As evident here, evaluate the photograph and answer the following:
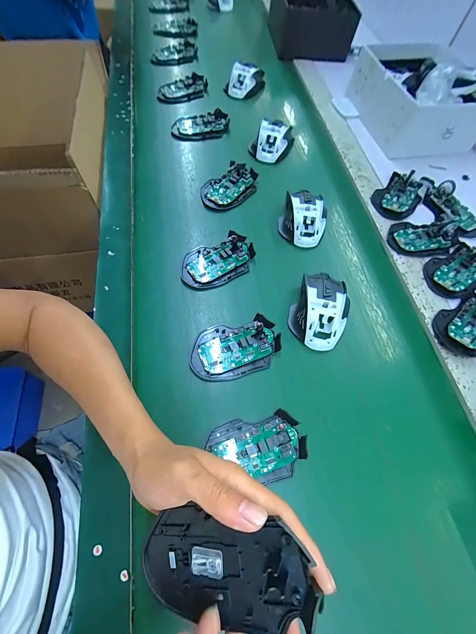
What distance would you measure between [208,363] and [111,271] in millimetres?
205

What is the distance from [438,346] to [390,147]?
464mm

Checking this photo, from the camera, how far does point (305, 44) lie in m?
0.838

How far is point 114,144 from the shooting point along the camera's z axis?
21.49 inches

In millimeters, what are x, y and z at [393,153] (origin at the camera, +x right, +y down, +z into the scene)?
(318, -333, 619)

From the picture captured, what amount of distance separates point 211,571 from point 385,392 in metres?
0.297

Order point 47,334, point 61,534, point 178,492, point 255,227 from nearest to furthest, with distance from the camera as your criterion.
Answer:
point 178,492 → point 47,334 → point 61,534 → point 255,227

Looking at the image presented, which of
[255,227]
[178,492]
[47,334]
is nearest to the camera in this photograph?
[178,492]

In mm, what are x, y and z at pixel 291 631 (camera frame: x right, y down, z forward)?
(31, 184, 143)

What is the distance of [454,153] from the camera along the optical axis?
2.017ft

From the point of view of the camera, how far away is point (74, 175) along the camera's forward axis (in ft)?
1.253

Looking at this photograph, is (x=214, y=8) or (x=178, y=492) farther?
(x=214, y=8)

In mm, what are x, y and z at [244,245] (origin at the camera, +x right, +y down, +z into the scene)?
(7, -105, 429)

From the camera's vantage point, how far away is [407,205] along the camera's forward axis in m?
0.515

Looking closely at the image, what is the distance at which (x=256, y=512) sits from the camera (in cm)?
15.6

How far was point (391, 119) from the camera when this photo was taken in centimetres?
60.3

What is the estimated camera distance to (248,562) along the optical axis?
0.517 ft

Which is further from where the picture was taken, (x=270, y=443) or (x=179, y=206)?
(x=179, y=206)

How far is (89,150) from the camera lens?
2.933 feet

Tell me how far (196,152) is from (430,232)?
444 mm

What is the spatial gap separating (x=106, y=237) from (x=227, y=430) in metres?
0.341

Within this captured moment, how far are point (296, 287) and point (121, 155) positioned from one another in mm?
420
